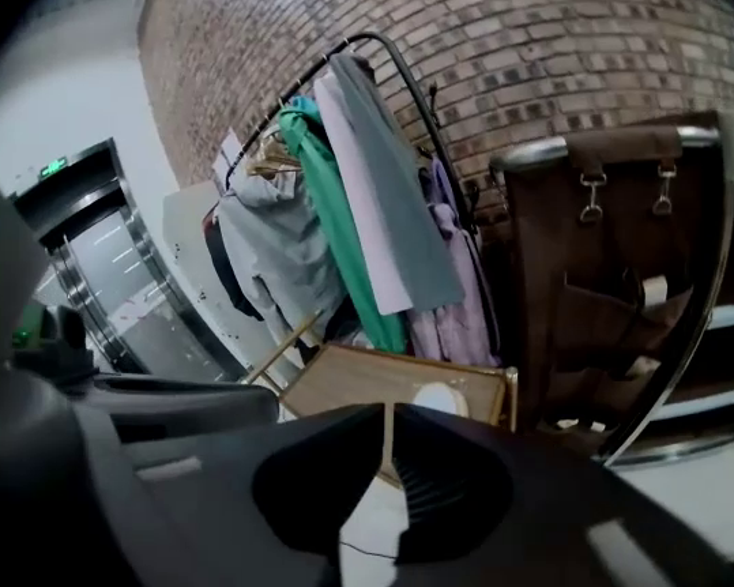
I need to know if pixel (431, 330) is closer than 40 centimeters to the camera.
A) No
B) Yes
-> A)
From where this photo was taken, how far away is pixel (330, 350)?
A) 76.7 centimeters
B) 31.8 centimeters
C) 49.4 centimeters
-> A)
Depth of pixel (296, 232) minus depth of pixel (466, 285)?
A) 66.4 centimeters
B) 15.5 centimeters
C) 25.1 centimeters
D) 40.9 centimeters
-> D)
